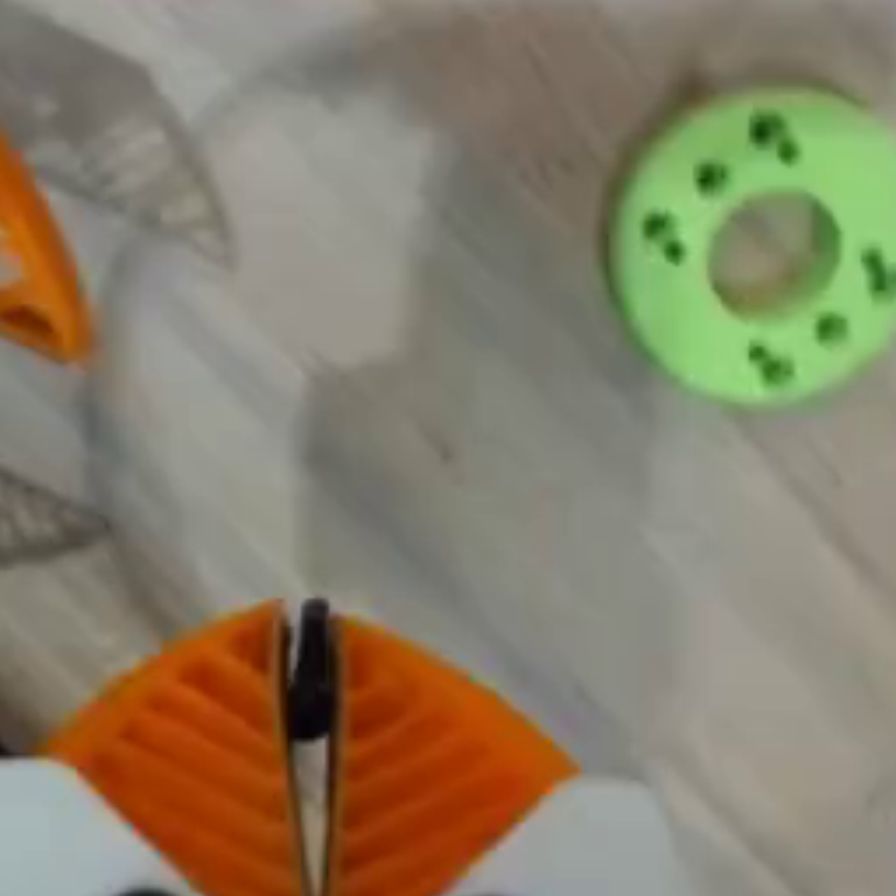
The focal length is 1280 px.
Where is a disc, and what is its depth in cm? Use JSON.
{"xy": [764, 243], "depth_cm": 38.9}
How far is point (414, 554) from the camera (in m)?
0.438
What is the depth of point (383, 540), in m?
0.436
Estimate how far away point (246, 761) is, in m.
0.169
